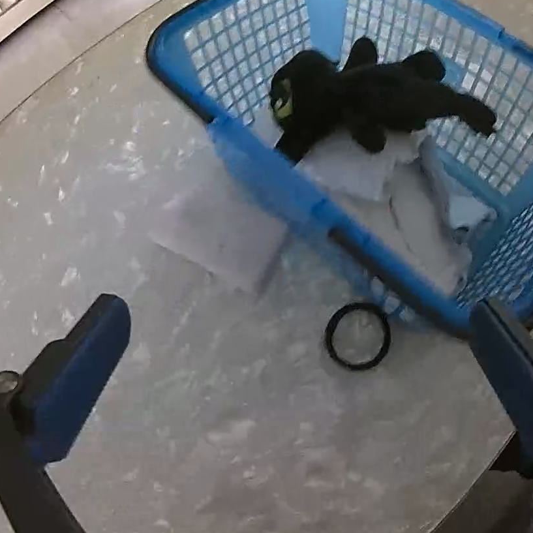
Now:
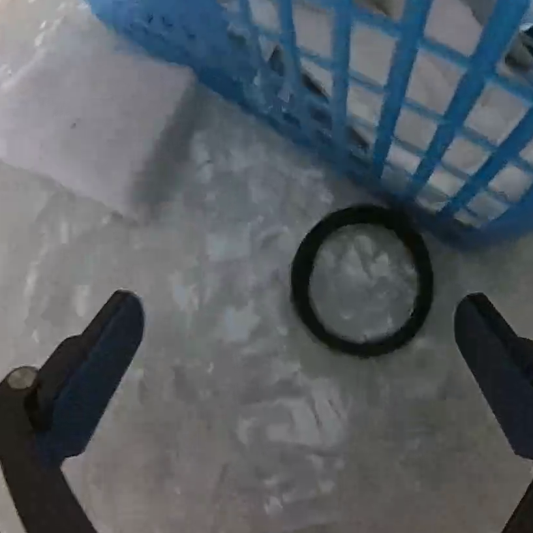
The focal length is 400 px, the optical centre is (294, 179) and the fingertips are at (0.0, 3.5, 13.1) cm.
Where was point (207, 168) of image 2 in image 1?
[289, 275]
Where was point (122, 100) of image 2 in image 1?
[249, 236]
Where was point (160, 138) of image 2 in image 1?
[271, 260]
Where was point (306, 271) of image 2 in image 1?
[332, 329]
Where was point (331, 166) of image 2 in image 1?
[349, 282]
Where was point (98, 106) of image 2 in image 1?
[236, 236]
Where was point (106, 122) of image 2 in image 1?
[241, 247]
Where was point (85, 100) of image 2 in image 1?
[227, 231]
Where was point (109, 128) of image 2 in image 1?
[244, 251]
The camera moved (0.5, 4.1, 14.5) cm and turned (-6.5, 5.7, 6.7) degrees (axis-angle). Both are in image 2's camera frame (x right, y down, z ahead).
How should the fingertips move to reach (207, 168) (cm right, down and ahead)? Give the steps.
Same point in image 1: (289, 275)
Lens distortion: small
Without the rotation = (289, 275) rotated by (6.5, -5.7, -6.7) degrees = (258, 231)
Shift in y = 231 - 168 = 63 px
Pixels from centre = 231 - 179 = 52 px
Depth = (focal length * move down - pixels from centre * move ahead) / shift = (400 * 4.1 - 52 * 14.5) / 63 = (1640 - 754) / 63 = 886 / 63 = 14.1 cm
Right of the camera = (x - centre x) * depth / focal length = (207 - 294) * 14.1 / 400 = -3.1 cm
Down from the camera = (y - centre y) * depth / focal length = (168 - 179) * 14.1 / 400 = -0.4 cm
From the fingertips = (right, down, depth) - fingertips = (-3.1, -0.4, 14.1) - (0.0, 3.5, 13.1) = (-3.1, -3.9, 1.0) cm
Between the fingers? no
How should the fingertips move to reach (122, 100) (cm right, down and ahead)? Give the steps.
Same point in image 1: (249, 236)
Lens distortion: too large to triangulate
Estimated depth ~ 13.9 cm
Right of the camera ~ -6.5 cm
Down from the camera ~ -3.0 cm
From the fingertips = (right, down, depth) - fingertips = (-6.5, -3.0, 13.9) - (0.0, 3.5, 13.1) = (-6.5, -6.5, 0.8) cm
Between the fingers? no
